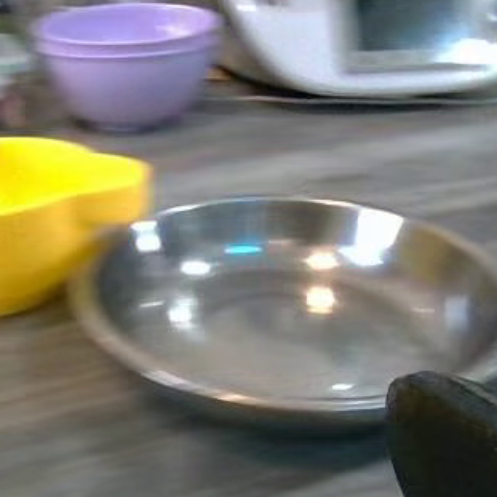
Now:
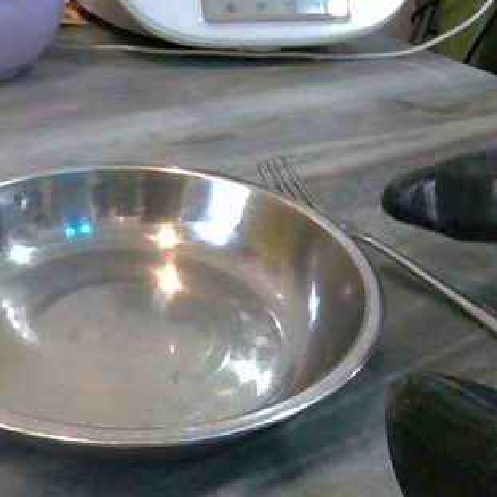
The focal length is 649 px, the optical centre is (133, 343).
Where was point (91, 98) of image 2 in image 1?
[235, 143]
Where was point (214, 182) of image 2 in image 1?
[362, 212]
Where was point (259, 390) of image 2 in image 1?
hidden
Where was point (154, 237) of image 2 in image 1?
[307, 259]
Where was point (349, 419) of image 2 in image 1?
hidden
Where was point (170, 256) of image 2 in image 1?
[323, 276]
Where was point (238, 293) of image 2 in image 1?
[386, 306]
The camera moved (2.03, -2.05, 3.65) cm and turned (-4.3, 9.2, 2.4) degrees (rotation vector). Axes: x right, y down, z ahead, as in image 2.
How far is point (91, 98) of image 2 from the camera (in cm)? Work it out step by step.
Match in image 1: (235, 143)
Lens distortion: small
With the camera's turn undone = (235, 143) rotated by (4.3, -9.2, -2.4) degrees = (122, 89)
Parallax in x = 122 − 91 = 31 px
Pixels from centre = 122 − 133 = -11 px
Depth = (focal length × move right − pixels from centre × move ahead) / parallax = (649 × 2.03 − (-11) × 3.65) / 31 = (1317.47 − (-40.15)) / 31 = 1357.62 / 31 = 43.8 cm
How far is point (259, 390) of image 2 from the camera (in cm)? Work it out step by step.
Match in image 1: hidden, so can't triangulate
Depth by eye ≈ 20.5 cm
